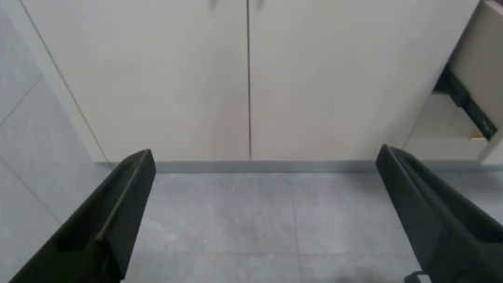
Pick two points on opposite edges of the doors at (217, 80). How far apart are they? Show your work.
Physical span ~ 82.7 cm
Opposite edges: (65, 80), (435, 80)
Apparent span = 435 - 65 = 370 px
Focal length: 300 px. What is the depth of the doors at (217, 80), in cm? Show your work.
Distance from the camera = focal length * physical span / apparent span = 300 * 82.7 / 370 = 67.1 cm
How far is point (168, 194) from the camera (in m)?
0.96
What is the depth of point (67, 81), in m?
0.67
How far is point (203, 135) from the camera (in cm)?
80.1
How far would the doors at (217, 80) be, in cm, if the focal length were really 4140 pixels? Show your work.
Distance from the camera = focal length * physical span / apparent span = 4140 * 82.7 / 370 = 925.3 cm
